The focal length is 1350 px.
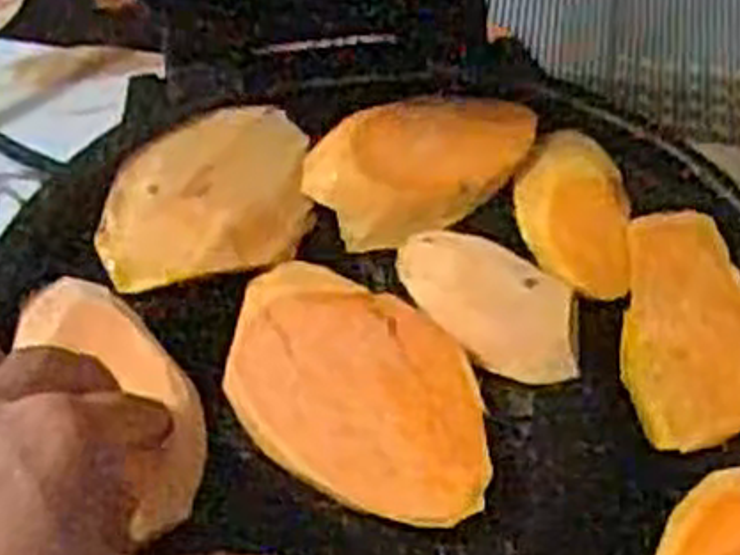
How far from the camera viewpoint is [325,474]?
0.404 metres

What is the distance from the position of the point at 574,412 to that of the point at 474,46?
15.8cm

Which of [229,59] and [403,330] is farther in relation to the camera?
[229,59]

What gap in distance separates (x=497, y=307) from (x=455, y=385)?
40mm

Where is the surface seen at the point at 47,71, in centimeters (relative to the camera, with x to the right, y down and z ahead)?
(-13.5, -8.6, 57.3)

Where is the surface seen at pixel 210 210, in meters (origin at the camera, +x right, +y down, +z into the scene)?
(-0.054, -0.023, 0.462)

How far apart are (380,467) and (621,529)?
0.249 ft

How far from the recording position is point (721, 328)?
0.446 m

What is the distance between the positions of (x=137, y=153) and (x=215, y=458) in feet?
0.398

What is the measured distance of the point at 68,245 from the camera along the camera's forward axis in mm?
454

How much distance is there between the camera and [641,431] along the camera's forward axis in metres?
0.426

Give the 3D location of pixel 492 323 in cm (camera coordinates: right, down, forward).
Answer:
(4.1, 1.5, 44.5)

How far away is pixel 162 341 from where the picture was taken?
437 millimetres

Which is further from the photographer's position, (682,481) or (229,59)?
(229,59)

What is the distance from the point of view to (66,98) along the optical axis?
0.564 m

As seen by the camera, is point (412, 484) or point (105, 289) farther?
point (105, 289)

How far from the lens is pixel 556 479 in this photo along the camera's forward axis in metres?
0.416

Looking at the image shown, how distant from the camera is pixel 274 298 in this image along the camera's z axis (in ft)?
1.428

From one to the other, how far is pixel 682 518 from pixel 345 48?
0.712ft

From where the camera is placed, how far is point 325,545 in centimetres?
39.3

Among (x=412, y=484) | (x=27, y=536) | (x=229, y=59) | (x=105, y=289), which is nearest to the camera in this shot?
(x=27, y=536)

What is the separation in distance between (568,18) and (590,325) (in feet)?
0.690

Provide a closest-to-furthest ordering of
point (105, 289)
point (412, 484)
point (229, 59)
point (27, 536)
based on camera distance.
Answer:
1. point (27, 536)
2. point (412, 484)
3. point (105, 289)
4. point (229, 59)
